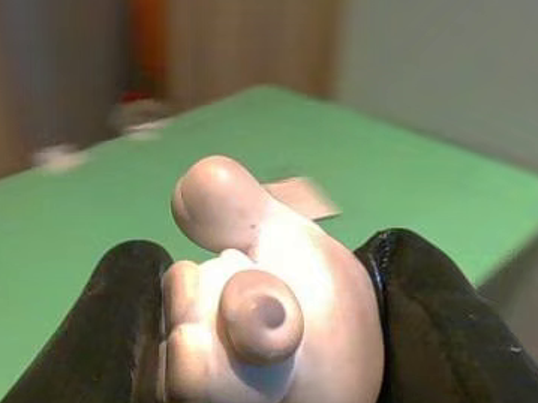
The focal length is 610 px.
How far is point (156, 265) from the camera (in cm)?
8.8
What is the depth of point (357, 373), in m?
0.080
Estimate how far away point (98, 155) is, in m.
0.750
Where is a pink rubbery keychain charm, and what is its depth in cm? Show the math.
Location: (273, 343)
Opposite edges: (160, 353), (383, 364)
Span in pixels = √((383 - 160)² + (364 - 353)²) = 223 px
Real span ≈ 3.0 cm
Distance = focal length · real span / span in pixels = 610 · 3.0 / 223 = 8.2 cm
